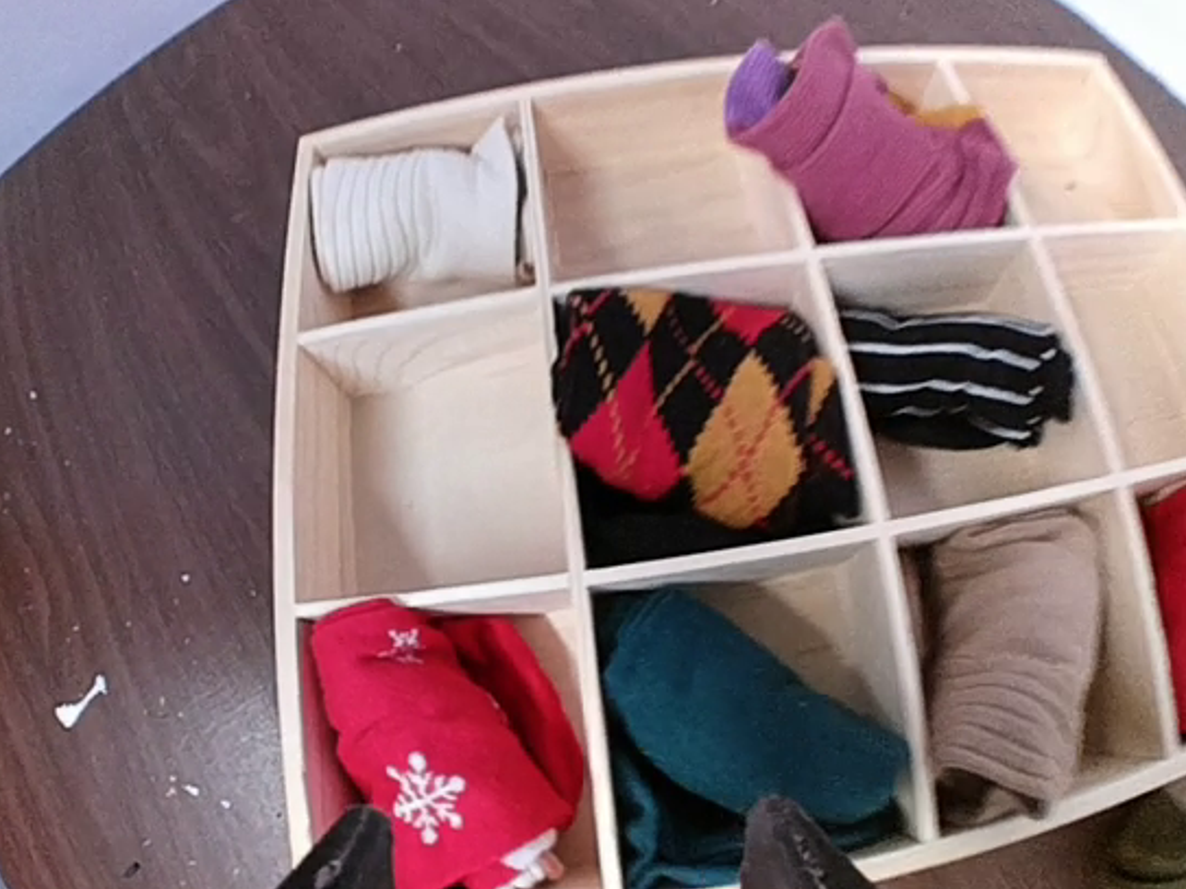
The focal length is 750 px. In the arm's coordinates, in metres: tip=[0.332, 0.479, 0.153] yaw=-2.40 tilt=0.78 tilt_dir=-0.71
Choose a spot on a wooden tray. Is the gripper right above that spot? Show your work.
Wooden tray: at (424, 492)
Going straight down, the gripper lands at: (611, 788)
Gap right in the picture ≈ -0.064 m
Gap up in the picture ≈ 0.096 m
Picture right, in the arm's axes = (cos(yaw), sin(yaw)) = (cos(-2.40), sin(-2.40)) = (-0.737, -0.675)
Picture up, in the arm's axes = (-sin(yaw), cos(yaw)) = (0.675, -0.737)
Move = gap right · picture right + gap up · picture up = -0.064 · (-0.737, -0.675) + 0.096 · (0.675, -0.737) = (0.112, -0.028) m
New position = tip + move = (0.332, 0.479) + (0.112, -0.028) = (0.444, 0.451) m
Distance to move = √(0.112² + (-0.028)²) = 0.115 m
Lined up (within 0.02 m)? 0.115 ≥ 0.02, so no
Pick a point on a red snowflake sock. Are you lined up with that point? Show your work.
Red snowflake sock: at (433, 754)
Going straight down, the gripper lands at: (611, 788)
Gap right in the picture ≈ -0.045 m
Gap up in the picture ≈ 0.009 m
Picture right, in the arm's axes = (cos(yaw), sin(yaw)) = (cos(-2.40), sin(-2.40)) = (-0.737, -0.675)
Picture up, in the arm's axes = (-sin(yaw), cos(yaw)) = (0.675, -0.737)
Move = gap right · picture right + gap up · picture up = -0.045 · (-0.737, -0.675) + 0.009 · (0.675, -0.737) = (0.039, 0.024) m
New position = tip + move = (0.332, 0.479) + (0.039, 0.024) = (0.371, 0.503) m
Distance to move = √(0.039² + 0.024²) = 0.046 m
Lined up (within 0.02 m)? 0.046 ≥ 0.02, so no
